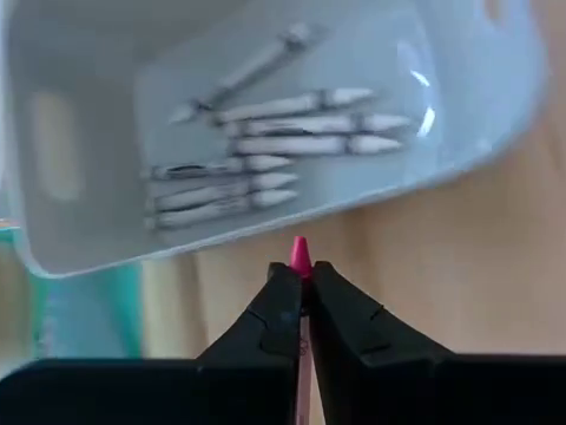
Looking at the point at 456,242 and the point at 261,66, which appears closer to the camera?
the point at 456,242

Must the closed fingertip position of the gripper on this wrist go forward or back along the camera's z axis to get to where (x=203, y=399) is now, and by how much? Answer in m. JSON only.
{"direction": "back", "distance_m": 0.075}

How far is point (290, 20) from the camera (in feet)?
0.656

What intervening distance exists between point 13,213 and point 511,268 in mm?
214

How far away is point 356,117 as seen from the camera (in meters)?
0.183

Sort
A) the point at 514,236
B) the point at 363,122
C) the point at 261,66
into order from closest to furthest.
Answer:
the point at 514,236 → the point at 363,122 → the point at 261,66

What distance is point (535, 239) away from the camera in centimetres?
15.5

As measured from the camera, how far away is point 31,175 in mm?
172

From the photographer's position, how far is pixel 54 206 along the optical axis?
0.582 feet

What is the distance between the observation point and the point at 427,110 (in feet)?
0.561

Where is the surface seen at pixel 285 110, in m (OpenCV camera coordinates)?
(0.001, -0.052, 0.197)

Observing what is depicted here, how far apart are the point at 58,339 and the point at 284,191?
0.202 m

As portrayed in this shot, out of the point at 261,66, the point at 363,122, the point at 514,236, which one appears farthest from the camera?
the point at 261,66

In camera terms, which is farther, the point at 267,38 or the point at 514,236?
the point at 267,38

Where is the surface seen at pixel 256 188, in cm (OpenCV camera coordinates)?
(-1.5, -1.3, 20.5)

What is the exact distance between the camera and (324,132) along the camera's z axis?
0.191m

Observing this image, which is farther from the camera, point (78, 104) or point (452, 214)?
point (78, 104)

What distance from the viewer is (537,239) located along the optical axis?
0.507ft

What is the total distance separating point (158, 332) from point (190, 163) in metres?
0.104

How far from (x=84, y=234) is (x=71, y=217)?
0.010 meters

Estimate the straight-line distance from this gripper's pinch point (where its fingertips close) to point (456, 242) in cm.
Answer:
8.9

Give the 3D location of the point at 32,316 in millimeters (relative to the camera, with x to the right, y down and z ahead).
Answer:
(-189, 78, 277)

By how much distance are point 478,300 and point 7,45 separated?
0.788 ft

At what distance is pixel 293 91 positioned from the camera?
0.199 metres

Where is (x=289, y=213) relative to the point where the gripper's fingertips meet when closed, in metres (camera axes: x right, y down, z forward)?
(-0.003, -0.020, 0.086)

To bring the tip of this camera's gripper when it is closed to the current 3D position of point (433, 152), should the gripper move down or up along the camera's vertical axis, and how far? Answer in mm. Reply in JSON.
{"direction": "up", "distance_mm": 46}

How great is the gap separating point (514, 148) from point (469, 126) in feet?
0.064
